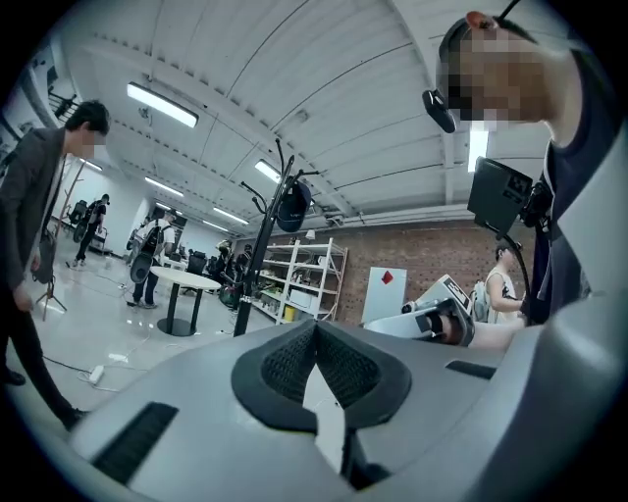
1. Need the farther of the point at x=394, y=300 and the point at x=298, y=288 from the camera.
(A) the point at x=298, y=288
(B) the point at x=394, y=300
A
2. Need the farther of the point at x=303, y=265 and the point at x=342, y=127 from the camera.
(A) the point at x=303, y=265
(B) the point at x=342, y=127
A
3. Need the farther of the point at x=336, y=161 and the point at x=208, y=315 from the camera.
(A) the point at x=336, y=161
(B) the point at x=208, y=315
B
4. Can you tell how far the point at x=268, y=297 is from the camera?
(A) 82 feet
(B) 12 feet
(C) 23 feet
(D) 44 feet
B
